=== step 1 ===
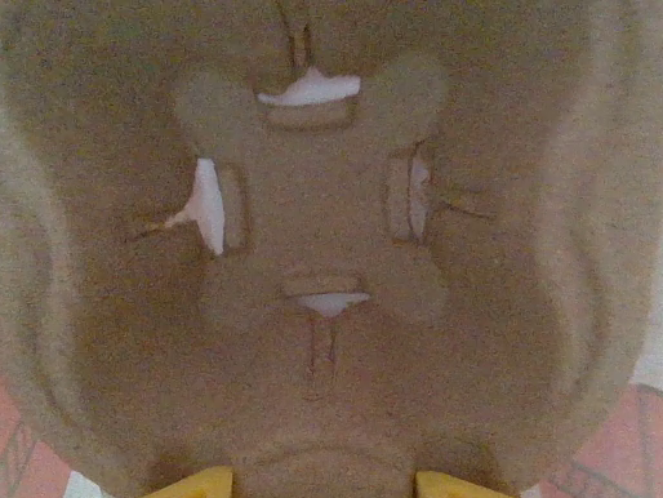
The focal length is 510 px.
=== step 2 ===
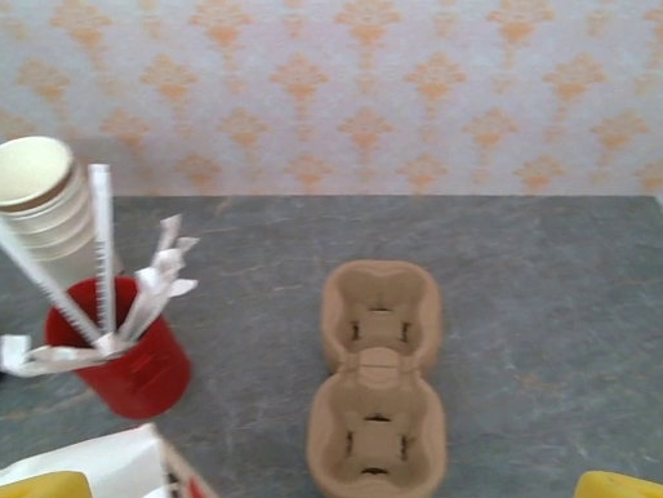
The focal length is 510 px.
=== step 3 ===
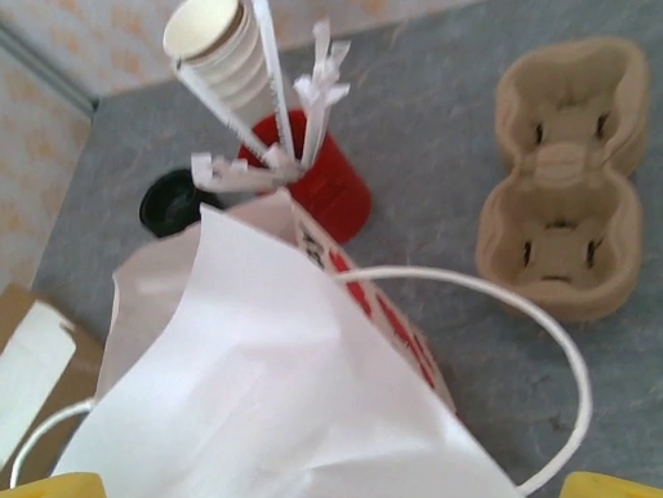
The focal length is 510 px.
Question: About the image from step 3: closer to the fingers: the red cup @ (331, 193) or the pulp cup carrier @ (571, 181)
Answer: It's the pulp cup carrier.

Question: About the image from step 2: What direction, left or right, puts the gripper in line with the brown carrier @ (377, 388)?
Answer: From what I can see, right.

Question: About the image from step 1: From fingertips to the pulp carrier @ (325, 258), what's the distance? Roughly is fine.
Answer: It's 5 cm.

